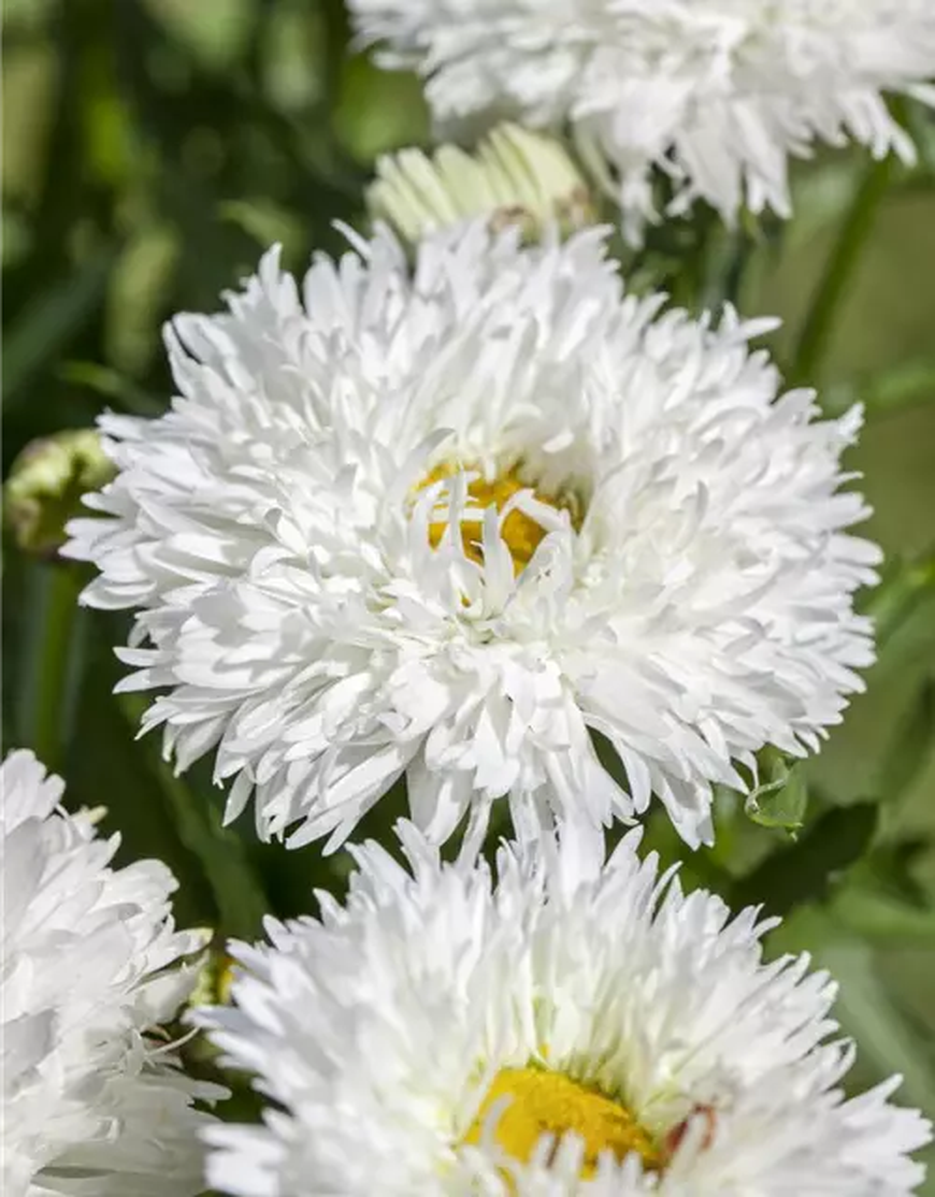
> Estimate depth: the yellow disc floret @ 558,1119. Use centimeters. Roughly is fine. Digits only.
27
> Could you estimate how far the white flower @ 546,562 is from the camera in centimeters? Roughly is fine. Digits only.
30
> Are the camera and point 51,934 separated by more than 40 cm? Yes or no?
No
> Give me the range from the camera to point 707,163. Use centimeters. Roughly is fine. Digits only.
34
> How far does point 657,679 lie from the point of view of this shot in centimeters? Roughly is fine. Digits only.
29
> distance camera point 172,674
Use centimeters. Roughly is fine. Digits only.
29
